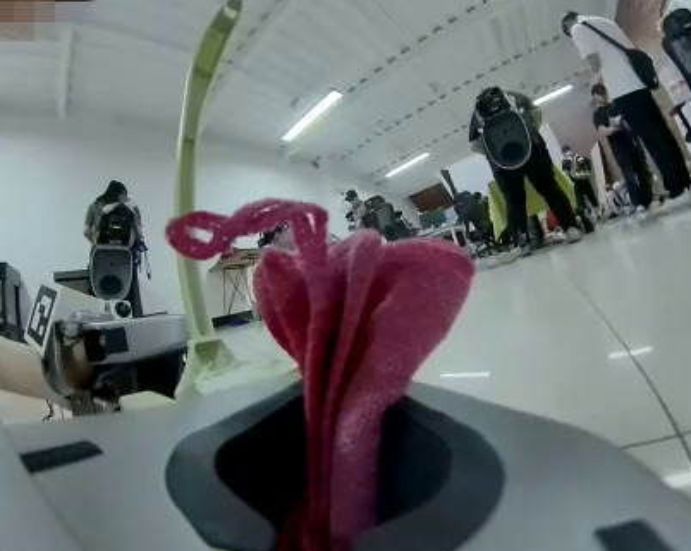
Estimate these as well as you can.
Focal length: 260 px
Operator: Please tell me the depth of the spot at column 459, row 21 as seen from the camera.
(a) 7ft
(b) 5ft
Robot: a
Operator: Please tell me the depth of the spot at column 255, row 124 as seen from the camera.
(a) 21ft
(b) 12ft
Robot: b
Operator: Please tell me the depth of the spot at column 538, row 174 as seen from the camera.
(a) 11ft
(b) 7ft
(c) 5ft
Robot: c
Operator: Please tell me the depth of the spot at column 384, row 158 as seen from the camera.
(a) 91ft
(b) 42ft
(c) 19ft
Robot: c
